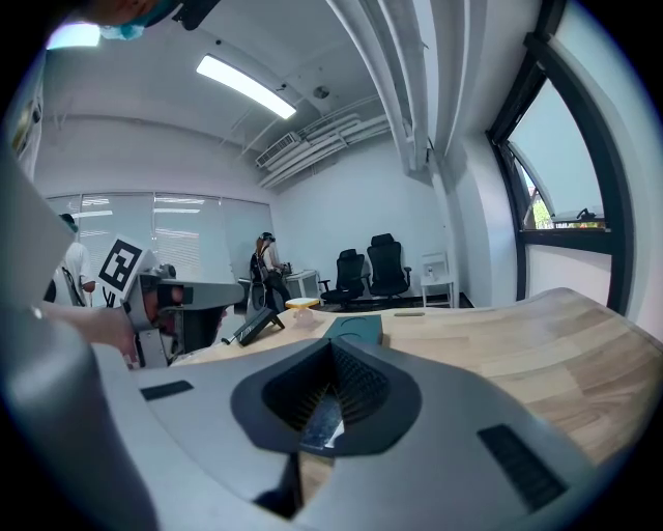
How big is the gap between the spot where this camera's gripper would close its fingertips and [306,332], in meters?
0.56

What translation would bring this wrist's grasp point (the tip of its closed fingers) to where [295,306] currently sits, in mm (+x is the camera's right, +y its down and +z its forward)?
(-149, 135, 527)

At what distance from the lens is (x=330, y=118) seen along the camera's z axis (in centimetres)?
203.6

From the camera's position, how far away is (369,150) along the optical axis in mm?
2330

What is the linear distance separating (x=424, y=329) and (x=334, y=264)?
2482 mm

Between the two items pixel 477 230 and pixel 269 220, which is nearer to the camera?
pixel 477 230

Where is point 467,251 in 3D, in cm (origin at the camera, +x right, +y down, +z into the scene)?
(167.5, -12.7, 159.2)

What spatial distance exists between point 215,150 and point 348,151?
2.53m

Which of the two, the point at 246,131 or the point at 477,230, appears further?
the point at 246,131

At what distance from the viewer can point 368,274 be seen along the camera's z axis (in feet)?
7.20

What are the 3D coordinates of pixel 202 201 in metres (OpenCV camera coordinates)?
(-2.176, -1.002, 2.072)

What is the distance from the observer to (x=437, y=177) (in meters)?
1.54

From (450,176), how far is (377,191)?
110.8 cm

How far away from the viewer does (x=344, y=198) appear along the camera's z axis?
104.17 inches

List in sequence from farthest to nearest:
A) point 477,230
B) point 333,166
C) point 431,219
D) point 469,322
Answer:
point 333,166, point 431,219, point 477,230, point 469,322

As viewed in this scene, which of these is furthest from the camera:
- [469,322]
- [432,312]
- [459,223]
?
[459,223]

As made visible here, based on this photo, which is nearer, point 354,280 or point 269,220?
point 354,280

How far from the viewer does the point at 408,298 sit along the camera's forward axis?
2355 mm

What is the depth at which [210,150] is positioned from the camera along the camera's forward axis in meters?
2.10

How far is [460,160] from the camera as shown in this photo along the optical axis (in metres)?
1.10

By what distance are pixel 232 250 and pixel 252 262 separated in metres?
0.48

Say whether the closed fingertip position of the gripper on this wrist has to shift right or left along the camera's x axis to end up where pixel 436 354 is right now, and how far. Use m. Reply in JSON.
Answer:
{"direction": "right", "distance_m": 0.262}

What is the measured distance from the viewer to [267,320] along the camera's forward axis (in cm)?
61.8

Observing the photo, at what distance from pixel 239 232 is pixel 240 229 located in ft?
0.23

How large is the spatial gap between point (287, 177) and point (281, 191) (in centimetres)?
49.6

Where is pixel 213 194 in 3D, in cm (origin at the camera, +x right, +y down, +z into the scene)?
(-207.9, -117.6, 222.4)

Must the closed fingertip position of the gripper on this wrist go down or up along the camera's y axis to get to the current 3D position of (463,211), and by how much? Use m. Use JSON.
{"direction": "up", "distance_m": 0.644}
